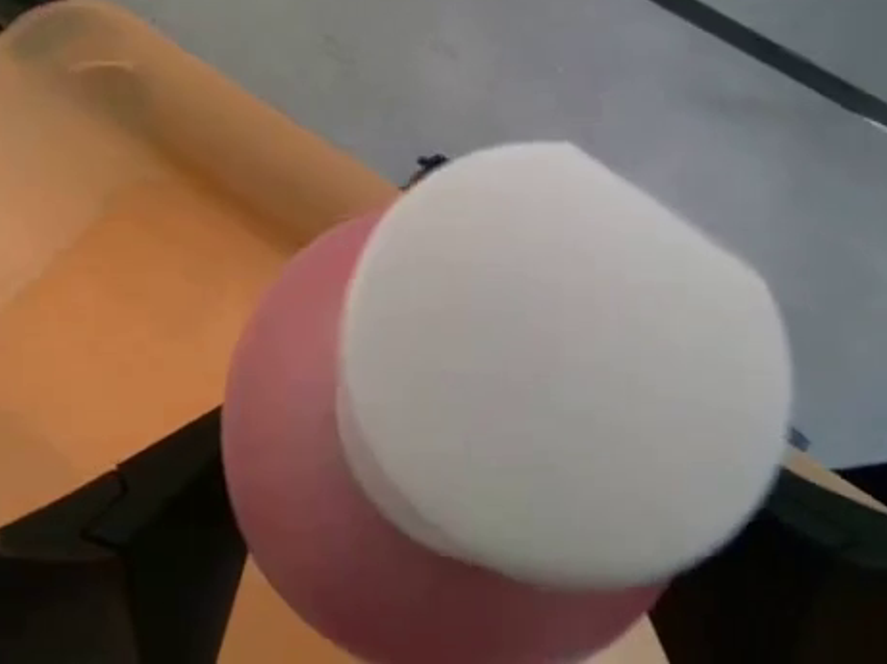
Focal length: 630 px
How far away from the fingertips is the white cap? 5.8 cm
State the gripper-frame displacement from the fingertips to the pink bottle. 0.1 cm right, 3.1 cm up and 4.9 cm back
